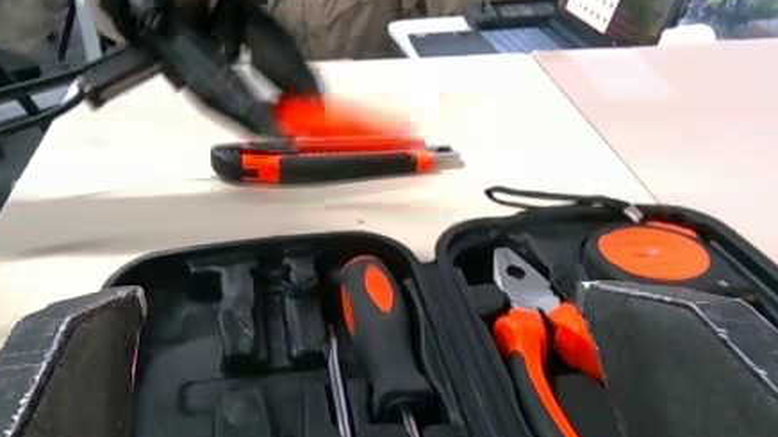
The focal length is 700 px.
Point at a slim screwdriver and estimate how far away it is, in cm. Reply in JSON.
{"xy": [373, 305], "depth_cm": 29.1}
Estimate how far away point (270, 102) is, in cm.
32.0
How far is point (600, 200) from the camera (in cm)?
34.7
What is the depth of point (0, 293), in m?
0.37
